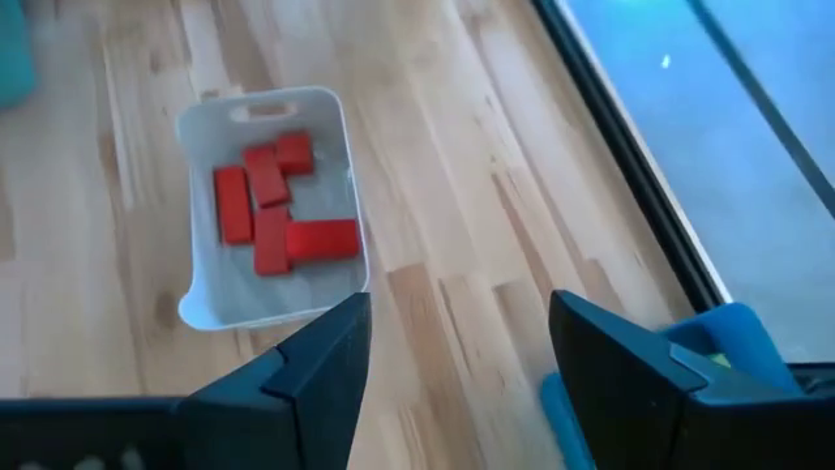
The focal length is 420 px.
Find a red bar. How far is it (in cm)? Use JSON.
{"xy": [230, 176], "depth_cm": 39.9}
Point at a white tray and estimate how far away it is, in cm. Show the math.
Position in the image: (232, 299)
Edge pixels: (190, 217), (356, 198)
Span in the image = sqrt((356 - 190)^2 + (217 - 198)^2) = 167 px
True span: about 14.7 cm
Depth = focal length * true span / span in the image = 420 * 14.7 / 167 = 37.0 cm
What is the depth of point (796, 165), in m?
1.54
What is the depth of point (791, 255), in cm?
142.6
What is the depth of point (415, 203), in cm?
42.7
